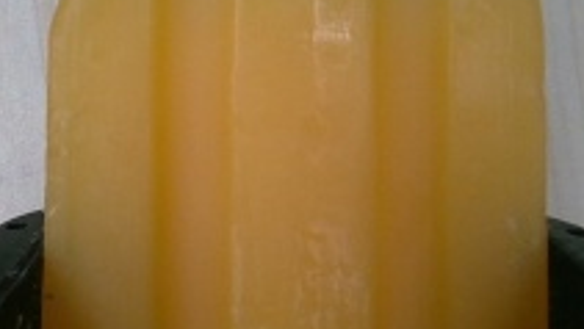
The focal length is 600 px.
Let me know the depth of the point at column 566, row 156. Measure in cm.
Maybe 18.1 cm.
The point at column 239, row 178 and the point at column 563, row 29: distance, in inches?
Best guess: 5.6 in.
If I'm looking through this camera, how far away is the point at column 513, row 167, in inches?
Approximately 3.3 in.
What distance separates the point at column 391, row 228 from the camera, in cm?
Maybe 8.1 cm.
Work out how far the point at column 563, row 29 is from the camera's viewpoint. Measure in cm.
Its depth is about 18.4 cm.
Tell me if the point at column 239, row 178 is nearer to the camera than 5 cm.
No.
